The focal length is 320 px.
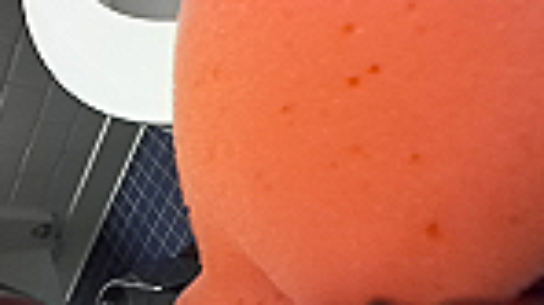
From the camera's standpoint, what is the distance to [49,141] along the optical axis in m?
0.812

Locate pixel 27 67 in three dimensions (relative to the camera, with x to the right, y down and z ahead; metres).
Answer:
(-0.529, -0.183, 0.700)

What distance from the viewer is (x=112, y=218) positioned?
1.015 m

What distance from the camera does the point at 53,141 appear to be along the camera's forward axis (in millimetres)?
818

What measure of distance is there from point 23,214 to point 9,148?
0.192m

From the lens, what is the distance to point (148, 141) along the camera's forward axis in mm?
941

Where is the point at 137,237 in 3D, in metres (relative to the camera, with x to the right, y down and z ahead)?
(-0.388, 0.245, 0.935)

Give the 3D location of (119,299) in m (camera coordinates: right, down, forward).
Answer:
(-0.233, 0.225, 0.492)

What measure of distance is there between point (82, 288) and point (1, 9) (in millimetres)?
871

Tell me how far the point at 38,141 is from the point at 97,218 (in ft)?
1.095

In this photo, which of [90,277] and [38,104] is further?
[90,277]

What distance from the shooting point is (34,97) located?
0.739m

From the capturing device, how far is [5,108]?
2.335ft

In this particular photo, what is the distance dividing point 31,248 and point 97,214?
18.5 centimetres

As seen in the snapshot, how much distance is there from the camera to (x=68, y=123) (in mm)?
820

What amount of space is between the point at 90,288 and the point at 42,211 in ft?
1.093

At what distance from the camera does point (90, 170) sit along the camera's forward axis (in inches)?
36.50

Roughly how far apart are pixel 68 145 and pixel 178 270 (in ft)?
1.764

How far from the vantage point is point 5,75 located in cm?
68.0
